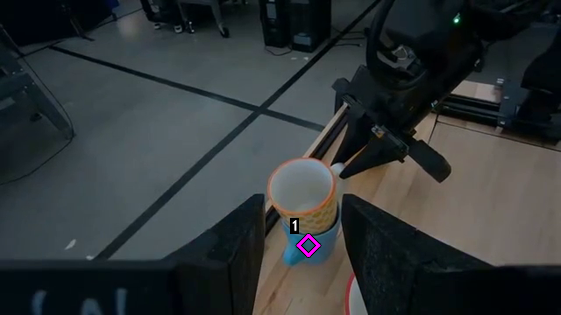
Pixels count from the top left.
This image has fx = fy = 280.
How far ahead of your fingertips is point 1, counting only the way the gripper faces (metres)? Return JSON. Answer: {"answer_m": 0.233}
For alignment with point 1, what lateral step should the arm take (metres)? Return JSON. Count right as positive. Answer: {"right_m": 0.025}
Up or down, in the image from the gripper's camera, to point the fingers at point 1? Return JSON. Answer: {"answer": "down"}
